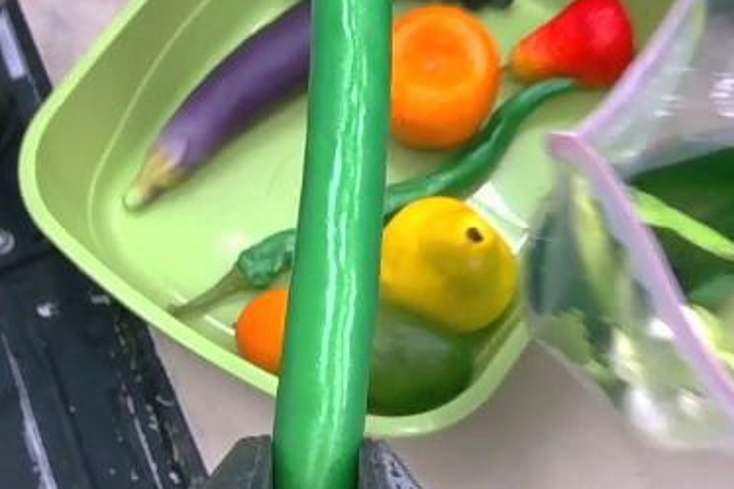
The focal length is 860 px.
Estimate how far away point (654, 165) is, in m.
0.255
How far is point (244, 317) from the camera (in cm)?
43.9
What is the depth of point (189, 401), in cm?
46.8
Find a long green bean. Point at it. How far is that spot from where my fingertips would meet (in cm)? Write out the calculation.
Where the fingertips would meet: pixel (317, 449), depth ≈ 14.6 cm
Long green bean: pixel (344, 130), depth ≈ 14.9 cm
Forward = object depth - fingertip depth = 14.9 - 14.6 = 0.3 cm
Right of the fingertips ≈ 0.5 cm
Down from the fingertips ≈ -5.5 cm
Distance = √(forward² + right² + down²) = √(0.3² + 0.5² + (-5.5)²) = 5.5 cm
